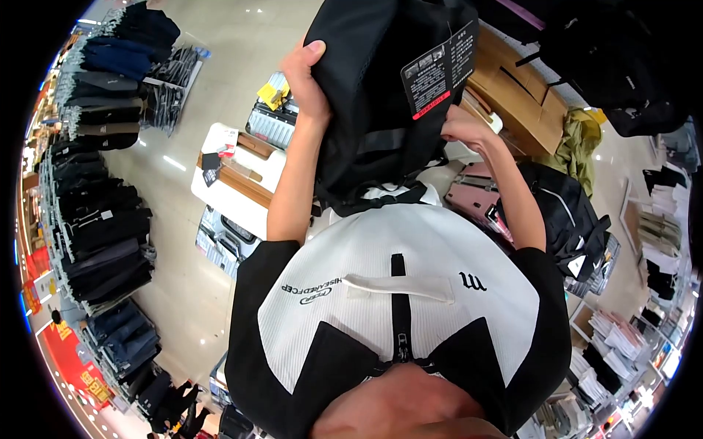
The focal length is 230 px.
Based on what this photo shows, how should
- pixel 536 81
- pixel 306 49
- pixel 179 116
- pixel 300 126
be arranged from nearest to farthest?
pixel 306 49
pixel 300 126
pixel 536 81
pixel 179 116

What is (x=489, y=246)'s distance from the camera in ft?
0.887

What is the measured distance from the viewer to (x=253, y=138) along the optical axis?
0.731 meters

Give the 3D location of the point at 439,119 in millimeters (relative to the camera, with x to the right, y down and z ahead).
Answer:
(139, -162, 317)

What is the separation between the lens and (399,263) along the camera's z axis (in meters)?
0.260

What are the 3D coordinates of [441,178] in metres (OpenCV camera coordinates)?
(0.649, -0.299, 1.536)

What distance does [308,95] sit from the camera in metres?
0.195

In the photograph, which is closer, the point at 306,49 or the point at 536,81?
the point at 306,49

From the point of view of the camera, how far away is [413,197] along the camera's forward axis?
451mm

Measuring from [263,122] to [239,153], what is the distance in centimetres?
17.1

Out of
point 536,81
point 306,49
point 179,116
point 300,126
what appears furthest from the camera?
point 179,116

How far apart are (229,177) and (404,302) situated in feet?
2.569

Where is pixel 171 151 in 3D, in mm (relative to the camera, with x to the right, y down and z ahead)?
(-2179, -829, 1999)

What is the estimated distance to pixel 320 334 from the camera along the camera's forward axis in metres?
0.176

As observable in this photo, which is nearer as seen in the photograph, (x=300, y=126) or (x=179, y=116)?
(x=300, y=126)

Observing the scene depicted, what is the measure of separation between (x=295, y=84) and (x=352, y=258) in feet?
0.687

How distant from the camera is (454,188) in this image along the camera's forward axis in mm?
1339

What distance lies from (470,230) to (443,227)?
44 millimetres

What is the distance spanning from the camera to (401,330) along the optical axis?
0.175 meters

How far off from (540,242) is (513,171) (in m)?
0.150

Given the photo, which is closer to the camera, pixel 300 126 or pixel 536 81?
pixel 300 126

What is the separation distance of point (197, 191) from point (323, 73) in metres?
0.907

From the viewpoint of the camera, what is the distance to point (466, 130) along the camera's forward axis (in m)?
0.313
